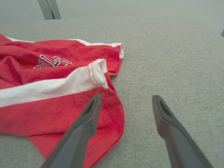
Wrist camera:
Input: How far into the scene is pixel (35, 15), counting from the camera?
1. 64.8 cm 2. 110.6 cm
Output: 1
Input: Depth of pixel (67, 124) from the viewer?
1. 58.5 cm 2. 28.0 cm 3. 13.4 cm 4. 6.4 cm
Output: 3
Input: What's the distance between pixel (67, 124) and pixel (71, 164)?
1. 7.8 cm 2. 2.2 cm 3. 4.1 cm 4. 1.1 cm
Output: 1
Input: From the camera's point of view, how much farther is pixel (133, 98) than pixel (51, 110)?
Output: 2.9 cm
Input: Is it pixel (71, 164) or pixel (208, 14) that's farther from the camera?
1. pixel (208, 14) 2. pixel (71, 164)
Output: 1
Input: Need depth of pixel (45, 8) from the camera.
1. 63.0 cm 2. 38.8 cm 3. 23.9 cm 4. 102.5 cm
Output: 1
